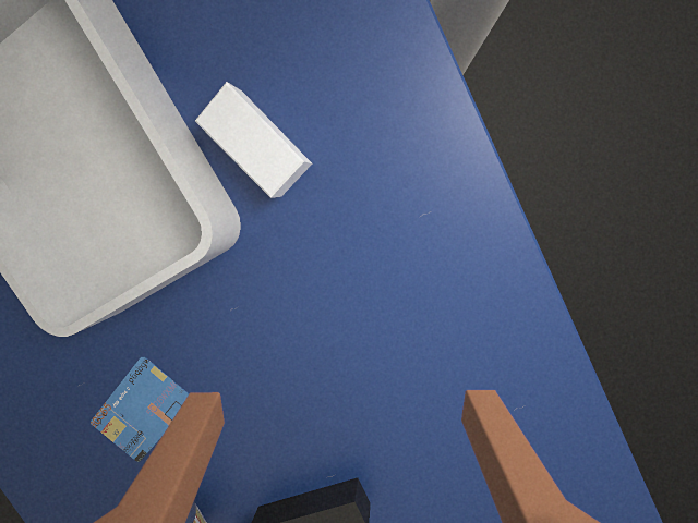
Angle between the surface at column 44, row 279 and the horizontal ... 90 deg
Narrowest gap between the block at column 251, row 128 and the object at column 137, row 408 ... 0.17 m
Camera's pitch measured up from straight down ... 14 deg
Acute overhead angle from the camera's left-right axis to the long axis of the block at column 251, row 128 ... 45 deg
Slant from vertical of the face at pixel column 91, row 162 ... 90 deg
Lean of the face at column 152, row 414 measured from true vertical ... 90 deg
